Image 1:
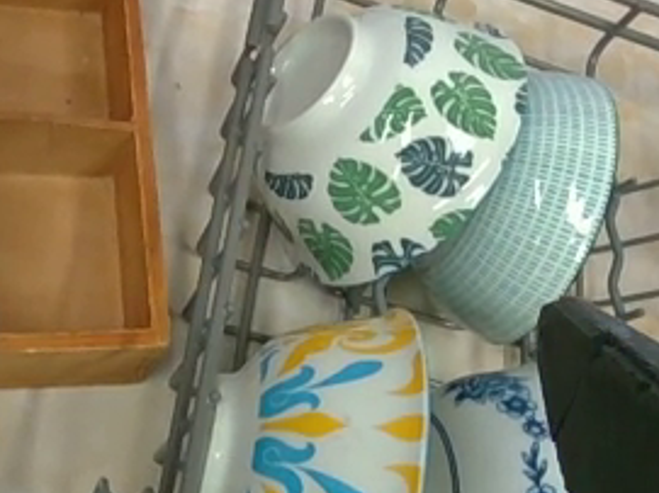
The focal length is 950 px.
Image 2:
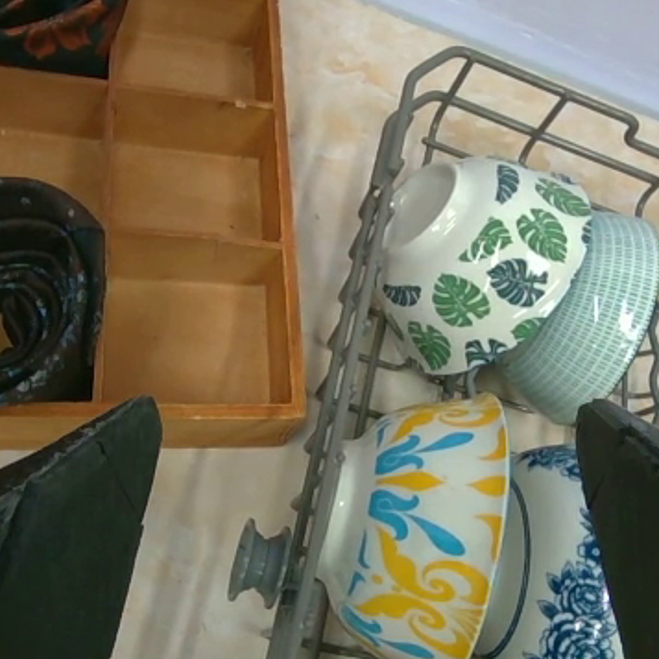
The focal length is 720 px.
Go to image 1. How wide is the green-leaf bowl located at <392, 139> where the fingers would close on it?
Roughly 0.085 meters.
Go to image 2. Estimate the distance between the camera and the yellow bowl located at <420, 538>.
It's about 0.241 meters away.
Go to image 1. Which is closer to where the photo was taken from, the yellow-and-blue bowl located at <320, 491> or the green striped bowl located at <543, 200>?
Going with the yellow-and-blue bowl.
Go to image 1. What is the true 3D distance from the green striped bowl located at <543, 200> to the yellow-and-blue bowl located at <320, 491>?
The distance is about 0.137 meters.
